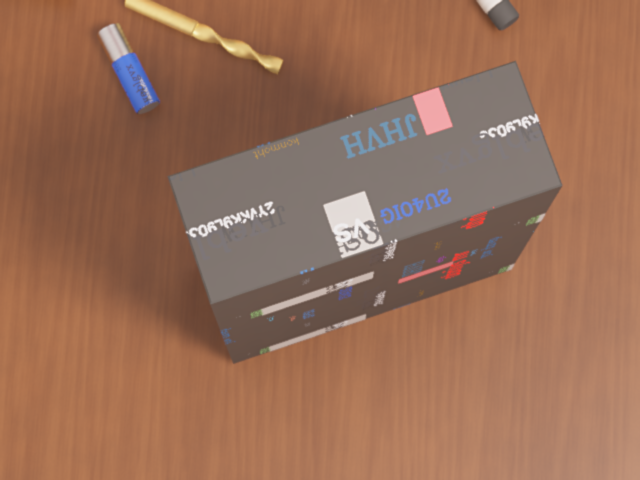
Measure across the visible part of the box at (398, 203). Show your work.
True size ≈ 15.8 cm
Edges: (199, 270), (550, 153)
Size in the image = √((550 − 199)² + (270 − 153)²) = 370 px
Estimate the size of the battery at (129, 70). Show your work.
True size ≈ 5.1 cm
Edges: (107, 27), (149, 110)
Size in the image = √((149 − 107)² + (110 − 27)²) = 93 px
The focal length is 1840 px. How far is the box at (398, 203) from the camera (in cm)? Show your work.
Distance = focal length × true size / size in the image = 1840 × 15.8 / 370 = 78.6 cm
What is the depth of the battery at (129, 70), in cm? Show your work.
Distance = focal length × true size / size in the image = 1840 × 5.1 / 93 = 100.9 cm
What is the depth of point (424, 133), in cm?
79.0
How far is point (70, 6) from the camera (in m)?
1.02
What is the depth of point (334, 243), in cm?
78.1
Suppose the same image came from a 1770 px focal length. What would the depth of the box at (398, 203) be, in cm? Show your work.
Distance = focal length × true size / size in the image = 1770 × 15.8 / 370 = 75.6 cm
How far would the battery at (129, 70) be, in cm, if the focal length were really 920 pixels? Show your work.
Distance = focal length × true size / size in the image = 920 × 5.1 / 93 = 50.5 cm
